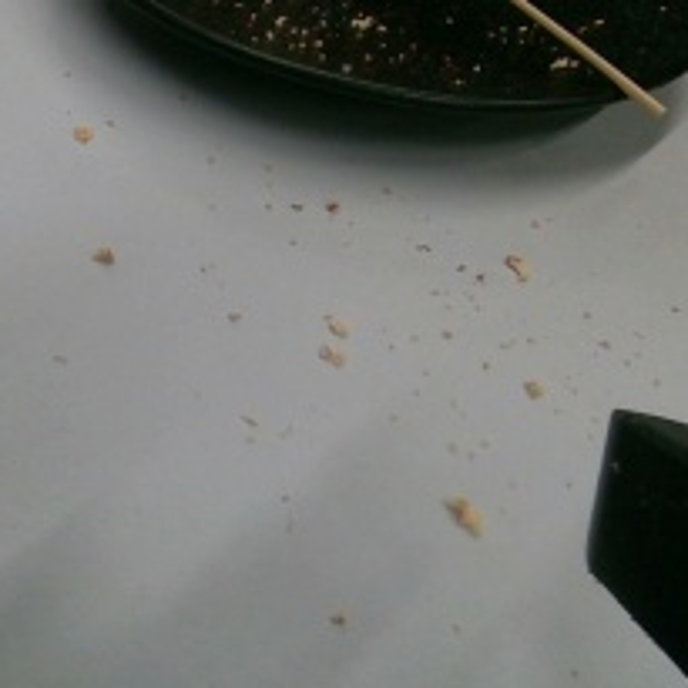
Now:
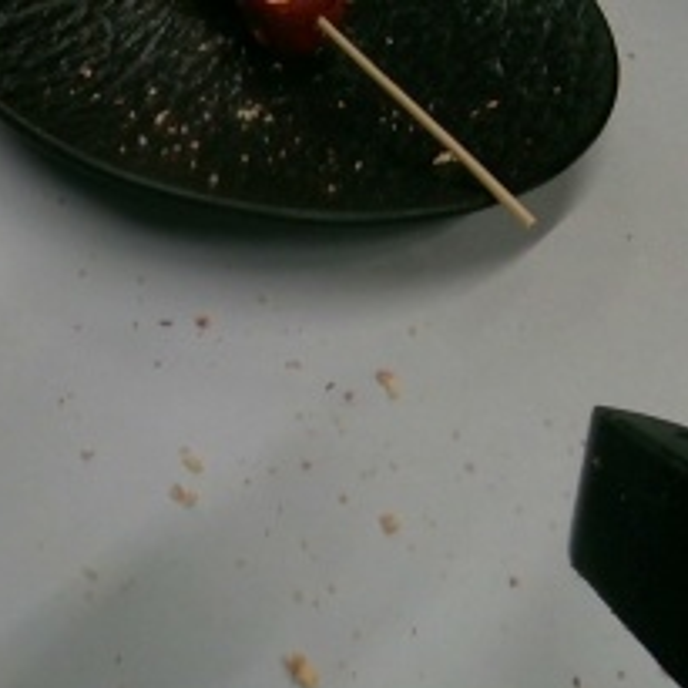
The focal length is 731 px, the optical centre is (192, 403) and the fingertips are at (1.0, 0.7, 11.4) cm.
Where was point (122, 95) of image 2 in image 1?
[240, 1]
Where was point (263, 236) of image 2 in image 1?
[381, 137]
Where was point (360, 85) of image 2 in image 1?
[468, 5]
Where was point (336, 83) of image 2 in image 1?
[444, 4]
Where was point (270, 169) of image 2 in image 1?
[393, 67]
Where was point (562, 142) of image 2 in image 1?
[676, 51]
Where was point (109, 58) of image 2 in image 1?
out of view
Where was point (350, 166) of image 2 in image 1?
[470, 68]
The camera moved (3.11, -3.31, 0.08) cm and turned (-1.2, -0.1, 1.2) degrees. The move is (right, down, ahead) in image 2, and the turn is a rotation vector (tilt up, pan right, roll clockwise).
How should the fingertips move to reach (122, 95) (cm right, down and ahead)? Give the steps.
Same point in image 1: (240, 1)
Lens distortion: small
With the camera's turn undone = (240, 1) rotated by (1.2, 0.1, -1.2) degrees = (233, -20)
Disparity in y = -20 - 95 = -115 px
Pixels from centre = -20 - 403 = -423 px
Depth = (focal length × move down - pixels from centre × move ahead) / disparity = (731 × (-3.31) - (-423) × 0.08) / (-115) = (-2419.61 - (-33.84)) / (-115) = -2385.77 / (-115) = 20.7 cm
Right of the camera = (x - centre x) × depth / focal length = (122 - 192) × 20.7 / 731 = -2.0 cm
Down from the camera = (y - centre y) × depth / focal length = (95 - 403) × 20.7 / 731 = -8.7 cm
Offset = (right, down, depth) - fingertips = (-2.0, -8.7, 20.7) - (1.0, 0.7, 11.4) = (-3.0, -9.4, 9.3) cm
Would the fingertips close on that exact spot? no
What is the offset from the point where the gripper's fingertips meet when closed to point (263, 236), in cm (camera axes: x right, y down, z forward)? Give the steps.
Same point in image 1: (381, 137)
Lens distortion: small
With the camera's turn undone = (381, 137) rotated by (1.2, 0.1, -1.2) degrees = (378, 115)
Disparity in y = 115 - 236 = -121 px
Pixels from centre = 115 - 403 = -288 px
Depth = (focal length × move down - pixels from centre × move ahead) / disparity = (731 × (-3.31) - (-288) × 0.08) / (-121) = (-2419.61 - (-23.04)) / (-121) = -2396.57 / (-121) = 19.8 cm
Right of the camera = (x - centre x) × depth / focal length = (263 - 192) × 19.8 / 731 = 1.9 cm
Down from the camera = (y - centre y) × depth / focal length = (236 - 403) × 19.8 / 731 = -4.5 cm
Offset = (right, down, depth) - fingertips = (1.9, -4.5, 19.8) - (1.0, 0.7, 11.4) = (0.9, -5.2, 8.4) cm
Would the fingertips close on that exact spot? no
